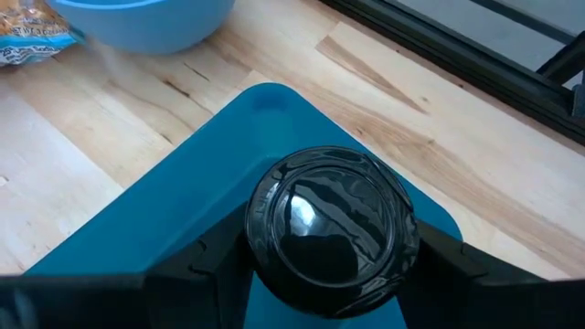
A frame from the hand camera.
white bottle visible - no
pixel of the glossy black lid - column 334, row 228
